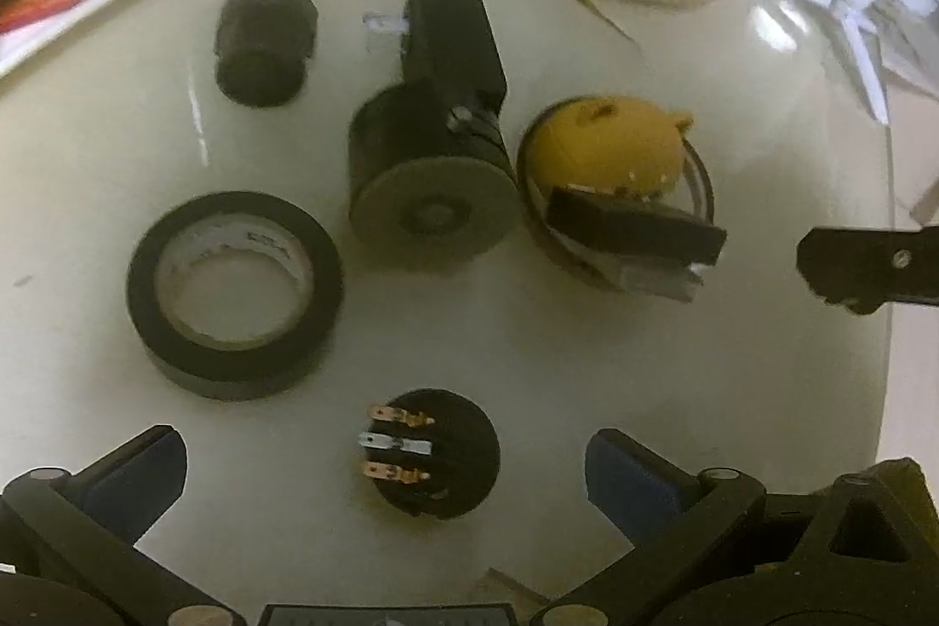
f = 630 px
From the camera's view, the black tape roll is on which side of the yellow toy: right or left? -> Left.
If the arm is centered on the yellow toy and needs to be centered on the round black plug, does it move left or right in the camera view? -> Left.
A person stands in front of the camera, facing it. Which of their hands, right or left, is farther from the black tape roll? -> Left.
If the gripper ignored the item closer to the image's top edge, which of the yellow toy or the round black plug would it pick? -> The round black plug.
